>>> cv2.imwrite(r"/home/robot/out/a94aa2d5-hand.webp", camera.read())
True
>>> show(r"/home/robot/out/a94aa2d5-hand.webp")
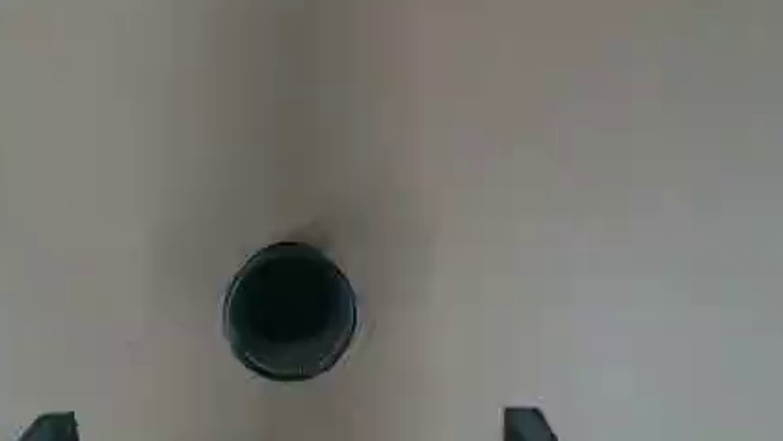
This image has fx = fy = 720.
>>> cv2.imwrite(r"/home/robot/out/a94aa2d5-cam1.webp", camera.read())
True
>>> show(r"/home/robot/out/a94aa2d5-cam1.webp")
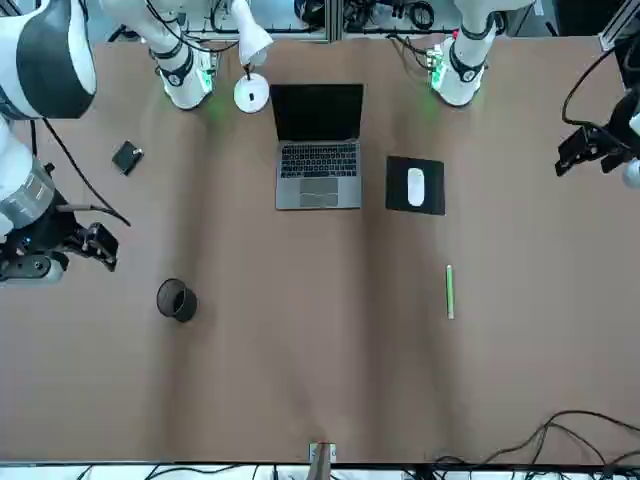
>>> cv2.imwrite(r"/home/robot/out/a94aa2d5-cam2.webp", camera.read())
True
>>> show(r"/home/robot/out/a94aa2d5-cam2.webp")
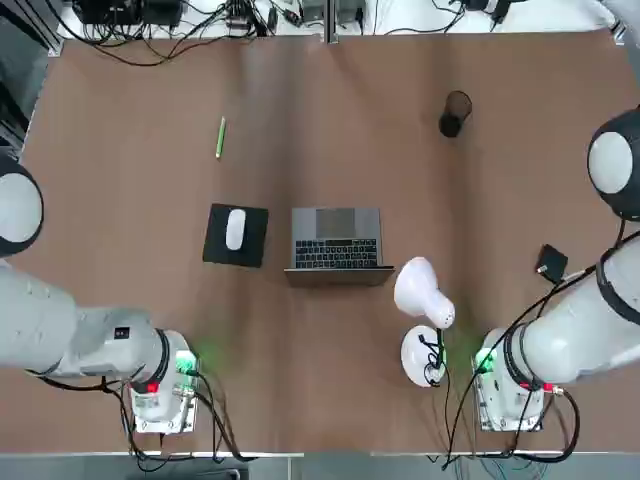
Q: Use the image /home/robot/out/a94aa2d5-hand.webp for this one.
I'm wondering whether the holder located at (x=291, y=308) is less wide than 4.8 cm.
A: No
